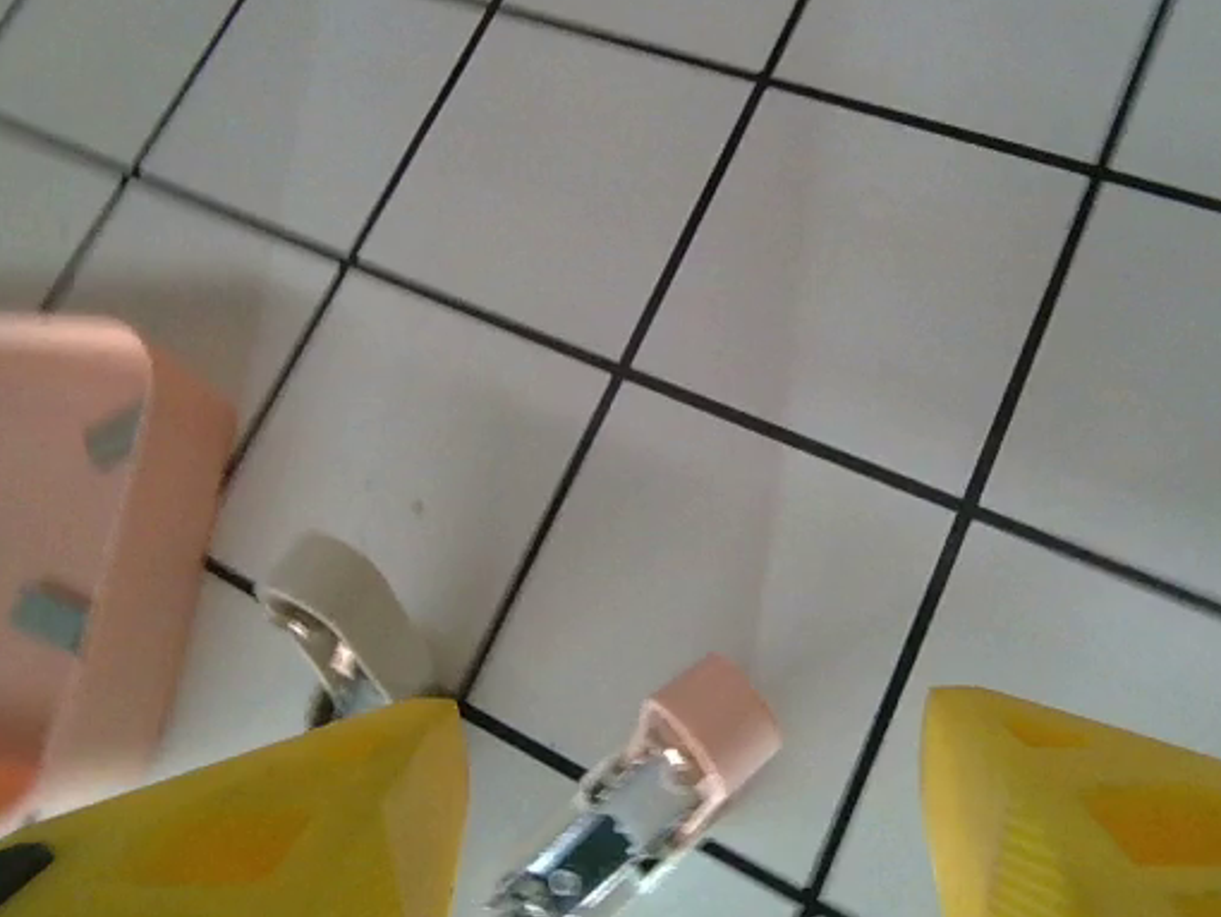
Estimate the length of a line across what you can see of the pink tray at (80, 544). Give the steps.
Real size ≈ 12.3 cm
Opposite edges: (68, 317), (68, 791)
Size in pixels = 791 - 317 = 474 px
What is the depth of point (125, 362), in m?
0.298
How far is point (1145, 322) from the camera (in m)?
0.241
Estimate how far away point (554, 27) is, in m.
0.310
